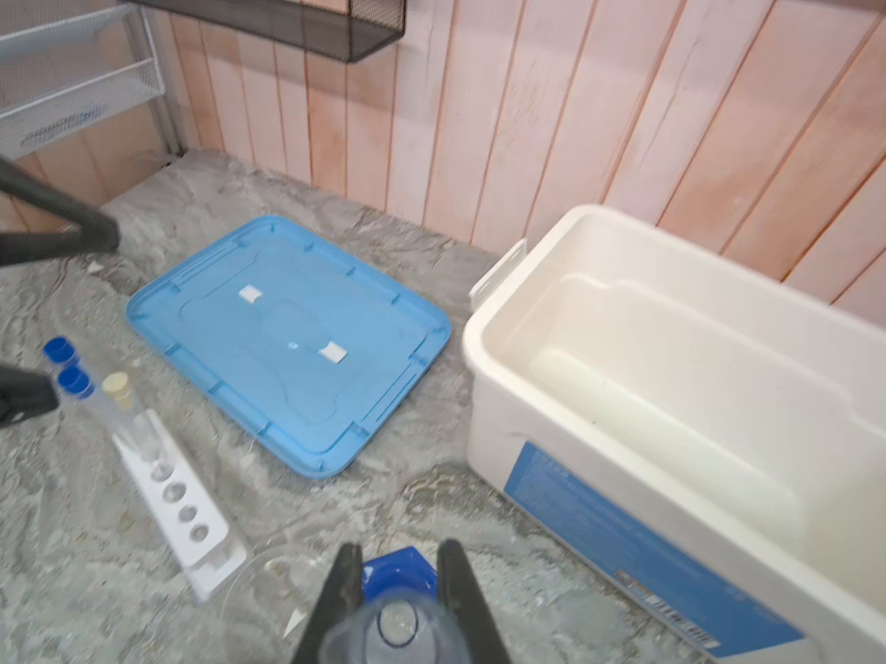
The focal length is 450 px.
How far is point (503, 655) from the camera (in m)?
0.064
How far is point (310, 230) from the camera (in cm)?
66.6
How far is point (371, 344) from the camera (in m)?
0.523
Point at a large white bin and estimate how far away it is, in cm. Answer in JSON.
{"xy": [795, 478], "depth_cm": 41.8}
